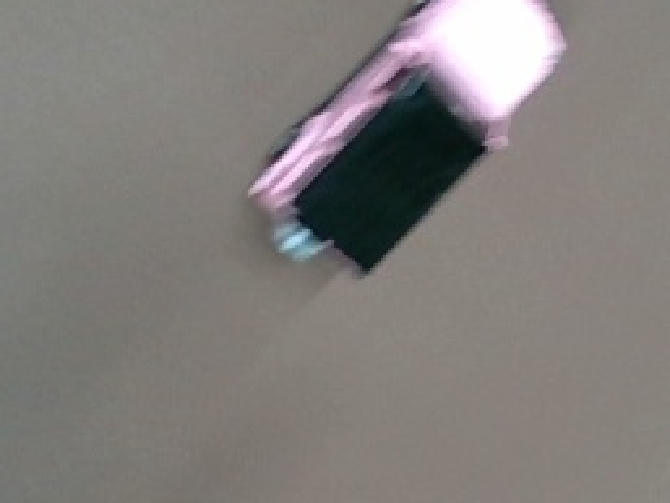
the black panel @ (407, 147) est. width (centimeters): 3.8
the black panel @ (407, 147) major axis length (centimeters): 6.4
